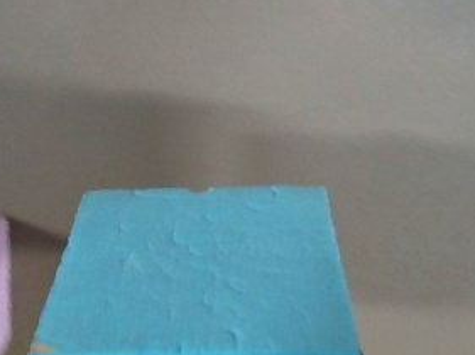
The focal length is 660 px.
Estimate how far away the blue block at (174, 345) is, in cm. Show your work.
Real size ≈ 6.0 cm
Endpoints: (32, 345), (359, 345)
Size in the image = 359 - 32 = 327 px
Depth = focal length · real size / size in the image = 660 · 6.0 / 327 = 12.1 cm
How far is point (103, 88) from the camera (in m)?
0.23
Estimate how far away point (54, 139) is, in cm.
24.1
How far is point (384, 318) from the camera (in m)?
0.27
